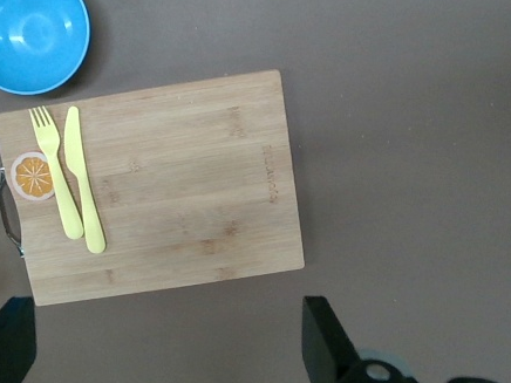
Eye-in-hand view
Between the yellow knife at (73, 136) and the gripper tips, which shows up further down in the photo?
the gripper tips
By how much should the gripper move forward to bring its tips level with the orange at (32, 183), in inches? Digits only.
13.9
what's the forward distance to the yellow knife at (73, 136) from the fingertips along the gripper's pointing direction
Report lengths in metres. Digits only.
0.352
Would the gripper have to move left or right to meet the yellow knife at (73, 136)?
left
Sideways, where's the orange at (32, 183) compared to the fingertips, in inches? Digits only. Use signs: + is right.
-7.1
